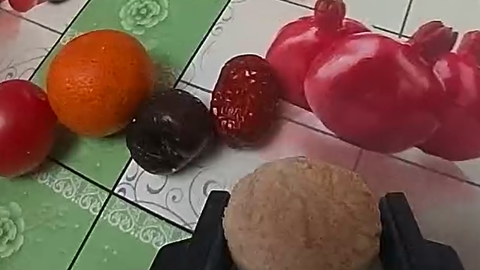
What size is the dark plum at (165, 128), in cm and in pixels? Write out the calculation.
Real size: about 2.2 cm
Edges: (143, 101), (194, 161)
Size in pixels = sqrt((194 - 143)^2 + (161 - 101)^2) = 79 px
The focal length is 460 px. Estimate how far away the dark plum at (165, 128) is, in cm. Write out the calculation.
Distance from the camera = focal length * real size / size in pixels = 460 * 2.2 / 79 = 12.8 cm
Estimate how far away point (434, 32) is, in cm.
17.2
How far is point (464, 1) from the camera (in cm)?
18.2
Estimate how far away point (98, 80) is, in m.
0.125
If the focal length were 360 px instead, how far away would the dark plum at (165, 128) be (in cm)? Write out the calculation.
Distance from the camera = focal length * real size / size in pixels = 360 * 2.2 / 79 = 10.0 cm
